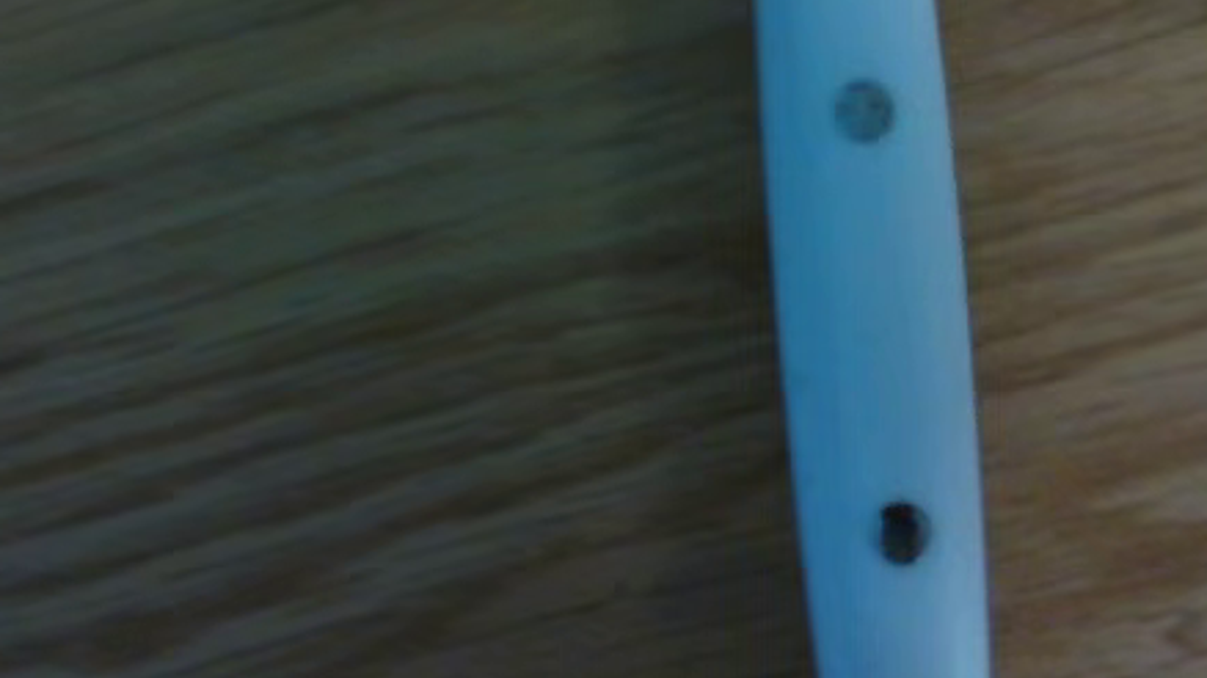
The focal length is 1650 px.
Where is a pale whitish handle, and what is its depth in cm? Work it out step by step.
Location: (866, 224)
Opposite edges: (782, 341), (968, 325)
Span in the image = √((968 − 782)² + (341 − 325)²) = 187 px
Actual span ≈ 1.5 cm
Depth = focal length × actual span ÷ span in the image = 1650 × 1.5 ÷ 187 = 13.2 cm
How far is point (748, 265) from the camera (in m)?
0.151
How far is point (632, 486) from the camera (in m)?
0.149
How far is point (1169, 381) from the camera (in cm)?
15.0
